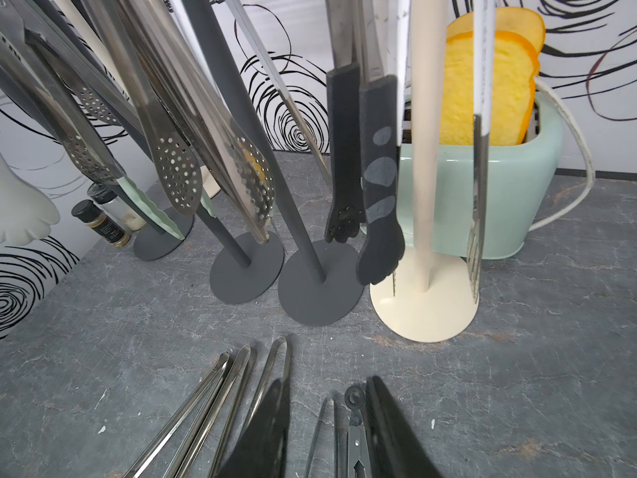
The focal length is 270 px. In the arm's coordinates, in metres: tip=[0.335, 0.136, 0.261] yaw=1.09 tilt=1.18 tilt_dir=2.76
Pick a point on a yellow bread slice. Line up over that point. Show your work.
Yellow bread slice: at (516, 57)
Going straight down, the gripper lands at: (386, 450)
Gap right in the image ≈ 0.163 m
Gap up in the image ≈ 0.239 m
Image right, in the arm's axes = (cos(yaw), sin(yaw)) = (cos(1.09), sin(1.09)) = (0.462, 0.887)
Image up, in the arm's axes = (-sin(yaw), cos(yaw)) = (-0.887, 0.462)
Move = gap right * image right + gap up * image up = 0.163 * (0.462, 0.887) + 0.239 * (-0.887, 0.462) = (-0.137, 0.255) m
New position = tip + move = (0.335, 0.136) + (-0.137, 0.255) = (0.198, 0.391) m
Length of the move = sqrt((-0.137)^2 + 0.255^2) = 0.289 m
Lined up to begin with (within 0.02 m)? 0.289 >= 0.02, so no
